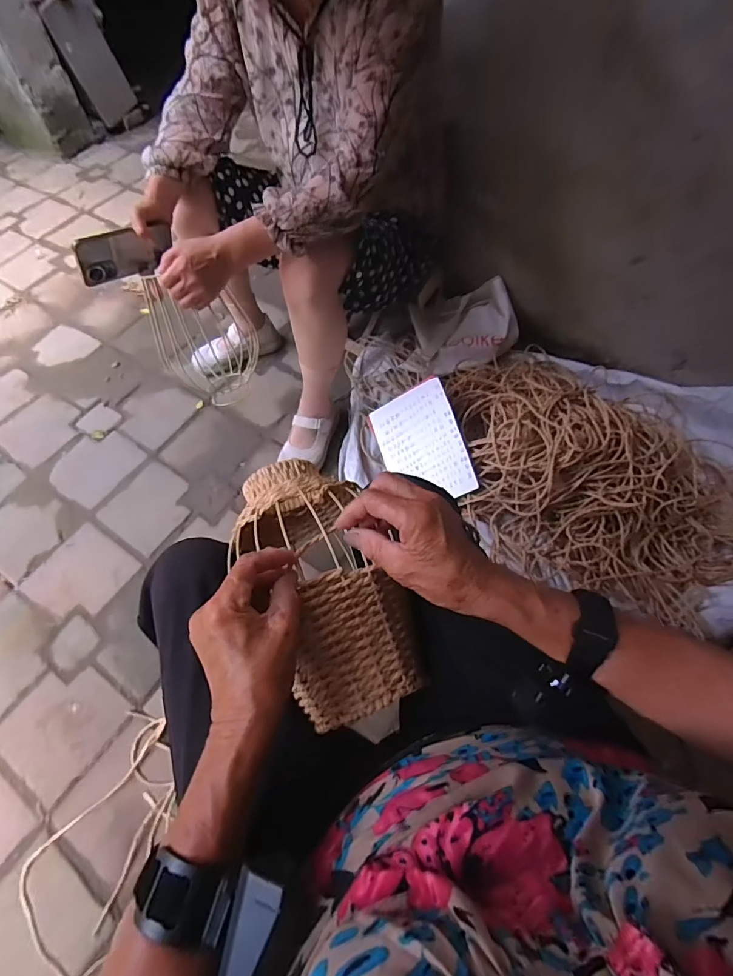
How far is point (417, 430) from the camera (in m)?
0.98
